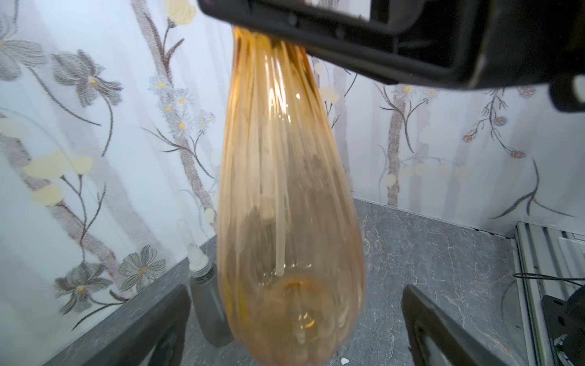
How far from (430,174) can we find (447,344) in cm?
63.0

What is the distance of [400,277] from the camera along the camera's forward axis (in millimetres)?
446

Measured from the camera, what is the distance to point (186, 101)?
1.825 ft

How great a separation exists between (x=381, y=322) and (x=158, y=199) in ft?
1.90

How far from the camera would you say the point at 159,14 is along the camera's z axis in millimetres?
477

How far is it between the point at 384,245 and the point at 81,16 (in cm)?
78.5

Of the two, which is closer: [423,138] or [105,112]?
[105,112]

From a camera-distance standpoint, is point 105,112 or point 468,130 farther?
point 468,130

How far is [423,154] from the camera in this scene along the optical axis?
0.58 metres

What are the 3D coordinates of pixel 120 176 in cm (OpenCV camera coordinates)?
(-40.8, -0.9, 46.9)

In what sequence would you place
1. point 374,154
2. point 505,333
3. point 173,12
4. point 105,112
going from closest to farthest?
point 505,333 → point 105,112 → point 173,12 → point 374,154

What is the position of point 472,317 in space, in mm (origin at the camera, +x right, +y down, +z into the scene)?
(314, 231, 366)

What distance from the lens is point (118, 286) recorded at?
49.4 cm

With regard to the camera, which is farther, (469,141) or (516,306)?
(469,141)

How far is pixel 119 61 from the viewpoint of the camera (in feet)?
1.44

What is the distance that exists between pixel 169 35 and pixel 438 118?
2.313 ft

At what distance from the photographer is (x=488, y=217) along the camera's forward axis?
21.94 inches

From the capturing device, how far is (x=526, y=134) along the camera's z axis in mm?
455

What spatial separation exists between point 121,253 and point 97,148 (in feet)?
0.77

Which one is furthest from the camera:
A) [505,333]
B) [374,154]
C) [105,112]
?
[374,154]

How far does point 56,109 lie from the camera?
38.2cm

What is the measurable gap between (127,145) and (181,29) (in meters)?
0.30

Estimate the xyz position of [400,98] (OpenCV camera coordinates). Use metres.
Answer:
(0.282, -0.209, 0.558)
